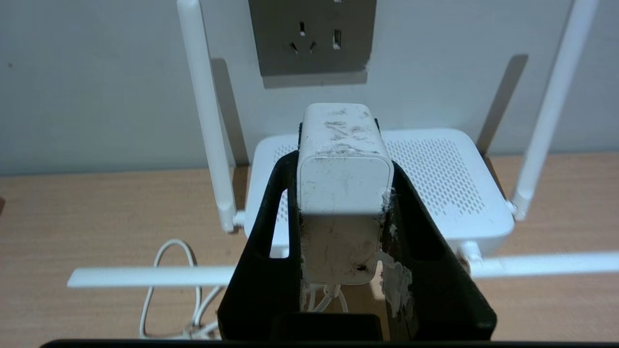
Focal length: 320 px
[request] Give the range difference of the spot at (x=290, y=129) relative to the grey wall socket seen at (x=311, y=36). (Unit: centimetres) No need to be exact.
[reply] 7 cm.
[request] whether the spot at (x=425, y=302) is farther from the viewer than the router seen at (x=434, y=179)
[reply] No.
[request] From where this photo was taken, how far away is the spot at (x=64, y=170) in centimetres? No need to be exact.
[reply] 33 cm.
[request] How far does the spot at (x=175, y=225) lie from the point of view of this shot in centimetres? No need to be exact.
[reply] 27 cm.
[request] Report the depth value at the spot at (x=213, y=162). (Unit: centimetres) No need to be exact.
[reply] 23 cm.
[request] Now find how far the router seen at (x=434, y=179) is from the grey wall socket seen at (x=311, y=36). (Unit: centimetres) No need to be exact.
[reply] 14 cm.
